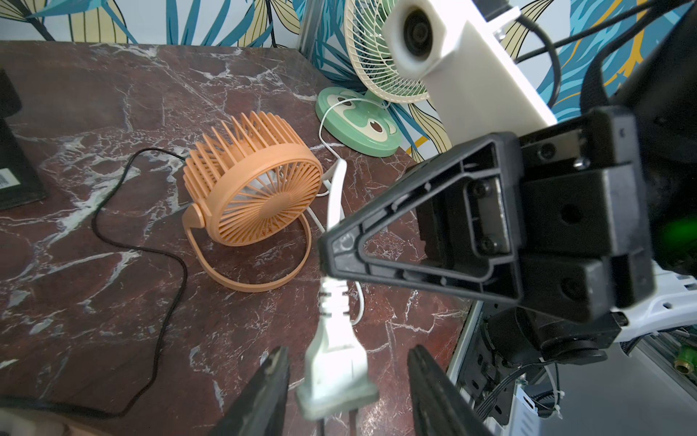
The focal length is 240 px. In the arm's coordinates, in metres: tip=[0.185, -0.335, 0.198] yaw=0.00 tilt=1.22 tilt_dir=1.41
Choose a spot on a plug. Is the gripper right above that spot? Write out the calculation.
Plug: pixel (336, 380)
Spot straight below the gripper: (347, 355)
Error right in the picture ≈ -0.007 m
Error up in the picture ≈ -0.009 m
Picture right, in the arm's axes = (cos(yaw), sin(yaw)) = (cos(0.00), sin(0.00)) = (1.000, 0.000)
Picture up, in the arm's axes = (-sin(yaw), cos(yaw)) = (0.000, 1.000)
Move = error right × picture right + error up × picture up = -0.007 × (1.000, 0.000) + (-0.009) × (0.000, 1.000) = (-0.007, -0.009) m
New position = tip + move = (0.185, -0.335) + (-0.007, -0.009) = (0.178, -0.344) m
Length of the move = √((-0.007)² + (-0.009)²) = 0.011 m
Lined up (within 0.02 m)? 0.011 < 0.02, so yes
